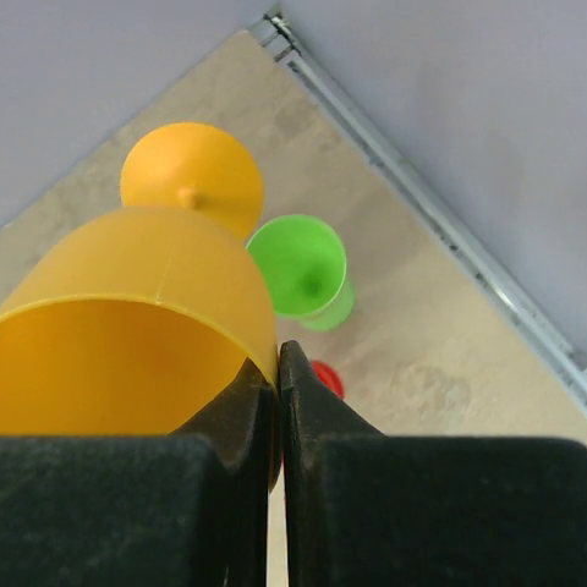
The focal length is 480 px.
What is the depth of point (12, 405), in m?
0.13
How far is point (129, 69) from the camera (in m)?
0.56
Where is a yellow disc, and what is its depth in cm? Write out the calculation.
Pixel: (192, 165)
Edge pixels: (129, 154), (262, 192)
Size in the image = sqrt((262 - 129)^2 + (192 - 154)^2) = 138 px
True size ≈ 6.6 cm
Distance from the camera = focal length * true size / size in the image = 480 * 6.6 / 138 = 23.0 cm
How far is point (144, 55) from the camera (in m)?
0.56
